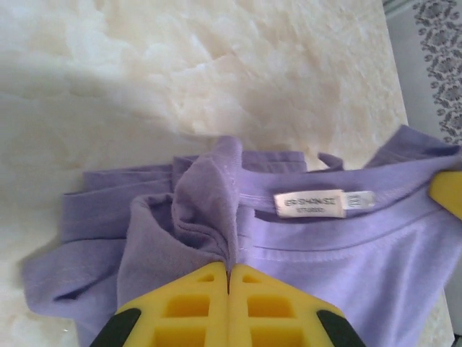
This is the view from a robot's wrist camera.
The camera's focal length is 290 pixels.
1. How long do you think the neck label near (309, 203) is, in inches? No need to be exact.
2 inches
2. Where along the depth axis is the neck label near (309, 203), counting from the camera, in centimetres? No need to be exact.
17 centimetres
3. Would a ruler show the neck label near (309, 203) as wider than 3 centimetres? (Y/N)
N
